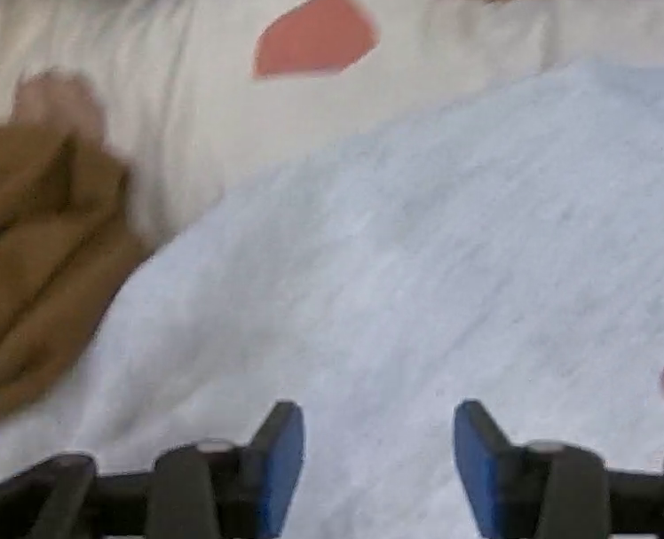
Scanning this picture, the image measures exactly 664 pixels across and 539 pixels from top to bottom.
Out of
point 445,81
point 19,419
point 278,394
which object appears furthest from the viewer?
point 445,81

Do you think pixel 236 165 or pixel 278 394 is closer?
pixel 278 394

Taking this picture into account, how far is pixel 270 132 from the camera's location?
32.4 cm

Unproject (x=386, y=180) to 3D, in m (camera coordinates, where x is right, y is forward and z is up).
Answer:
(0.026, 0.310, 0.042)

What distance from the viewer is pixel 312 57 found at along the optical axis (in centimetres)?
34.2

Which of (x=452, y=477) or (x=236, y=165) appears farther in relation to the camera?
(x=236, y=165)

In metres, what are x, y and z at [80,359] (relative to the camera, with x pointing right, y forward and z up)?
(-0.095, 0.233, -0.034)

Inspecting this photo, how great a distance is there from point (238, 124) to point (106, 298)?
0.396 feet

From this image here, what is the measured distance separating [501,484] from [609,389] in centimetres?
16.8

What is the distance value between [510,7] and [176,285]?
0.29 meters

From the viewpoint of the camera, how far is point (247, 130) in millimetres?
325

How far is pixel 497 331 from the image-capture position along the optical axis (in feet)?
0.87

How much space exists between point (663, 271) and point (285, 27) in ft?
0.77

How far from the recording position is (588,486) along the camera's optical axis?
8.5 cm

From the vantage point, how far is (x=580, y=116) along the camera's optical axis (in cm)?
31.9

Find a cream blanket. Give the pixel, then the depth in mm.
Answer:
[170,82], 340 mm

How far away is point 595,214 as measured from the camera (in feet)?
0.94

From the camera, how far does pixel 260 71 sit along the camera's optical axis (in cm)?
33.7
